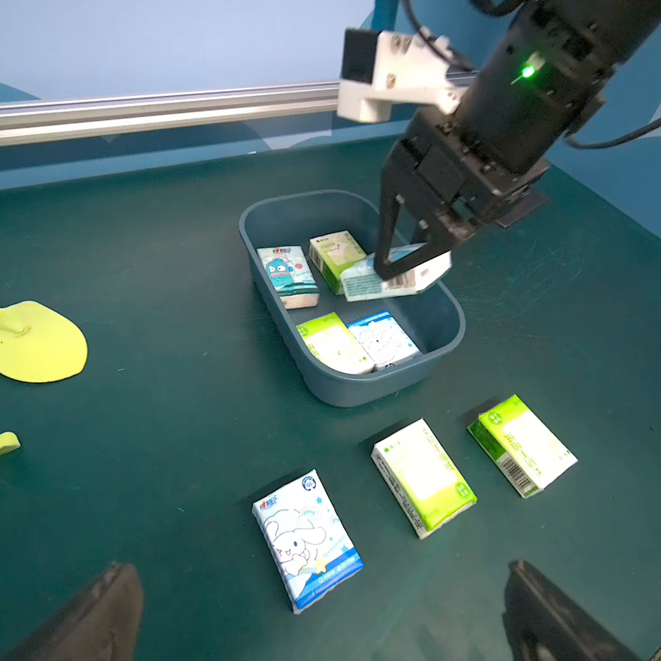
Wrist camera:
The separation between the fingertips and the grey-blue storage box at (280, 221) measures 15 in.
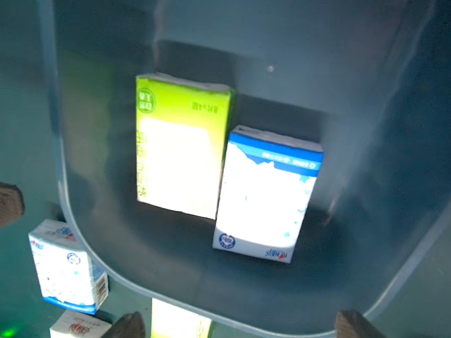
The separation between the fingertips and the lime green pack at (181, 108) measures 4 in.
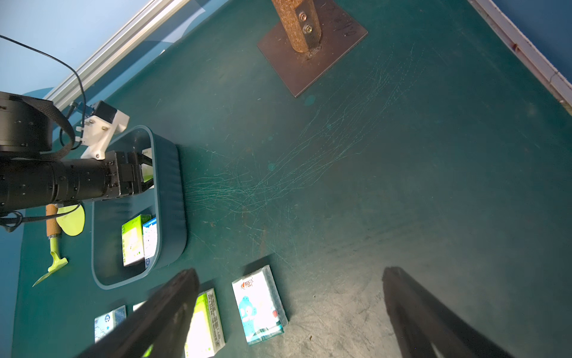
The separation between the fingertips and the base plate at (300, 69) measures 13 in.
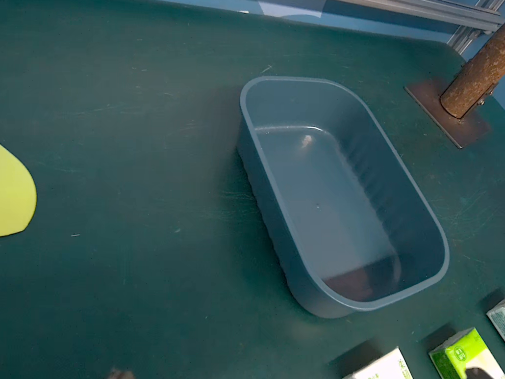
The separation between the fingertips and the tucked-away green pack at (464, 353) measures 11 in.
